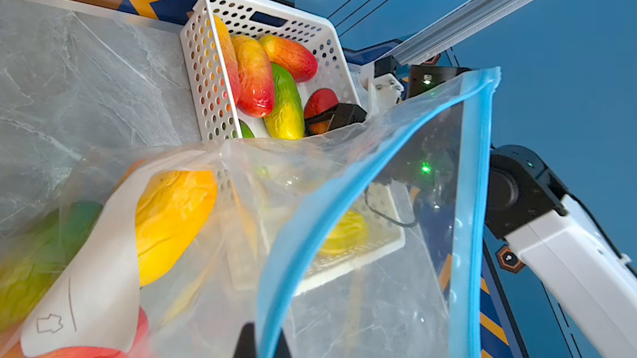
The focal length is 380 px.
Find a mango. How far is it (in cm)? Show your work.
Pixel: (288, 53)
Edges: (265, 35), (314, 76)
Span in pixels = √((314 - 265)² + (76 - 35)²) = 64 px
Actual span ≈ 10.4 cm
Depth = focal length · actual span / span in pixels = 380 · 10.4 / 64 = 61.8 cm
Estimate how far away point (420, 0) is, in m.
0.659
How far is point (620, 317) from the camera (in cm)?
30.1
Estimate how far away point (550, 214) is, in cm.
32.3
